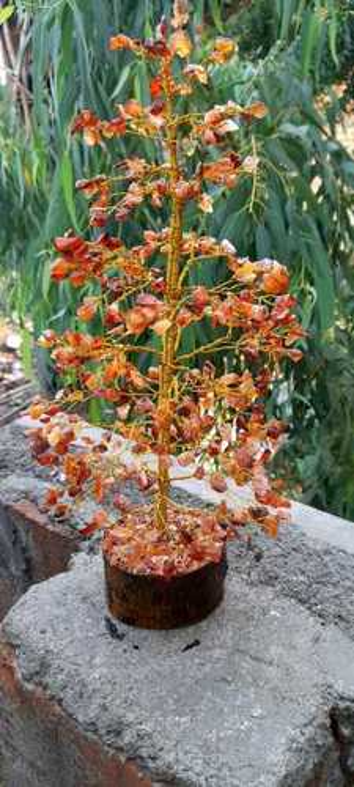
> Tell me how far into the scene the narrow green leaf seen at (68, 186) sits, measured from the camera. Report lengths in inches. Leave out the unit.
61.0
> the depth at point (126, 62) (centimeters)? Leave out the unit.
160.6
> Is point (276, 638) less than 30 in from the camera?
No
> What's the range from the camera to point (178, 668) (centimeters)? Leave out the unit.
116.2
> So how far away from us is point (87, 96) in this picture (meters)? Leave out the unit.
1.552
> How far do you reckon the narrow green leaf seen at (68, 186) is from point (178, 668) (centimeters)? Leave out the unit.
62.7
